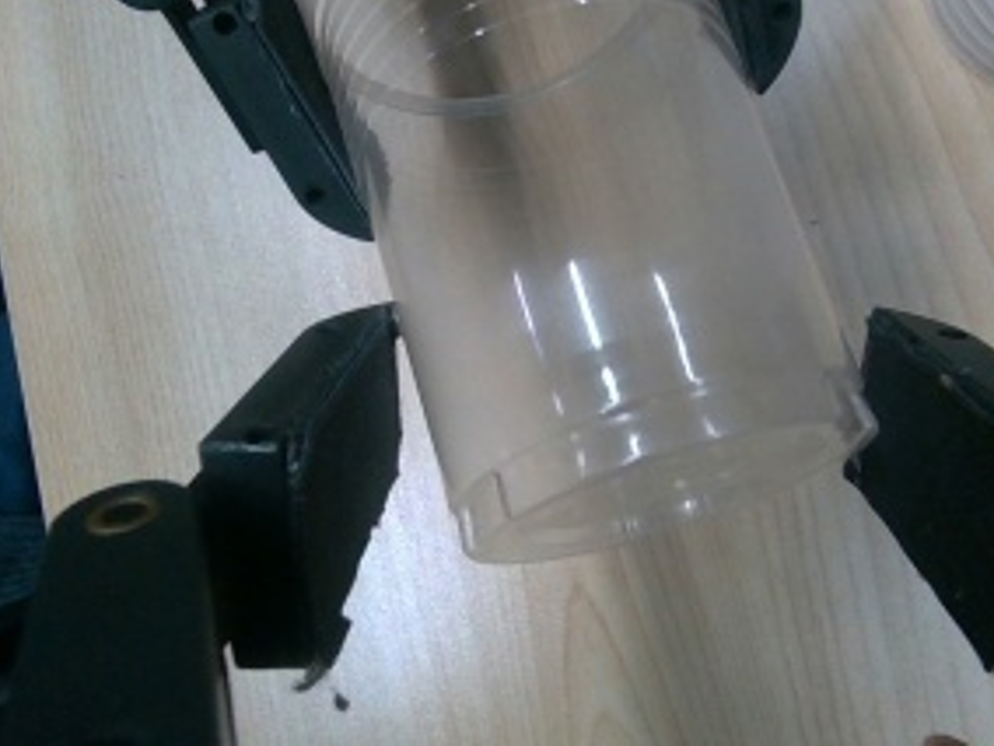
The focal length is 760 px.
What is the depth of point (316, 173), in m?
0.113
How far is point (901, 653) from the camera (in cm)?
18.3
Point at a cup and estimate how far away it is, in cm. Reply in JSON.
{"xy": [600, 257], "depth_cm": 9.1}
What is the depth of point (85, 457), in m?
0.191
